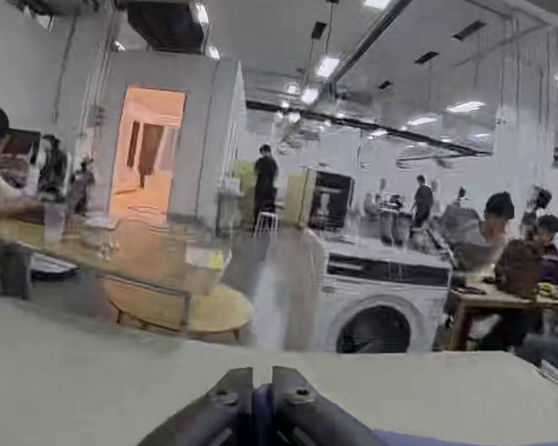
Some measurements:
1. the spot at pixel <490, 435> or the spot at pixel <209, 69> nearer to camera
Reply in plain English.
The spot at pixel <490, 435> sits closer.
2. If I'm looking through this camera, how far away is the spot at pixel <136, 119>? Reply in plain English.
Depth: 19.3 ft.
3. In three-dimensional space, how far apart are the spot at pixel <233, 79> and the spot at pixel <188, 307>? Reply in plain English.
That's roughly 18.2 ft.
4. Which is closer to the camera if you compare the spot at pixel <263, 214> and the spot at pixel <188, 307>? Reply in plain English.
It looks like the spot at pixel <188, 307> is nearer.
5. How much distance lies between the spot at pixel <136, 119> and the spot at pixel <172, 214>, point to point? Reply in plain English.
Roughly 6.0 ft in a straight line.
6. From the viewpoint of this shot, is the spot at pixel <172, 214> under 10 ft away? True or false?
false
